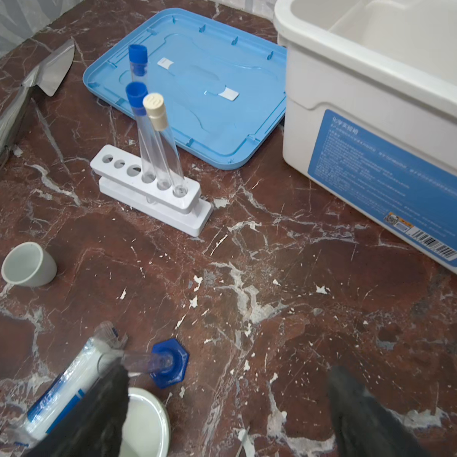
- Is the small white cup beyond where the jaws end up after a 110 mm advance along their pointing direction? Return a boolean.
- true
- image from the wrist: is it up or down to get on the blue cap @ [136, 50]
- up
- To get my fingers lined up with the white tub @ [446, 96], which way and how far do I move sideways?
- 140 mm right
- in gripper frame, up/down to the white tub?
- 85 mm up
